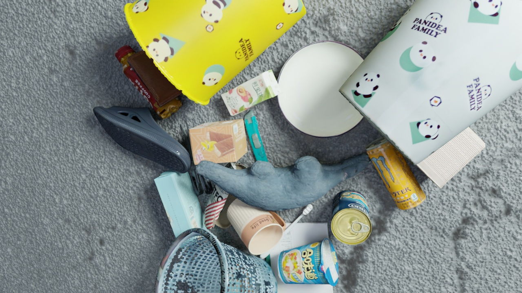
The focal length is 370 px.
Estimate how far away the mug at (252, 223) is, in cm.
80.9
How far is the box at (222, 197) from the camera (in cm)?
84.4
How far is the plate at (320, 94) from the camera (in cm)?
75.5
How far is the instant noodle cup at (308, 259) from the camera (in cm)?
80.2
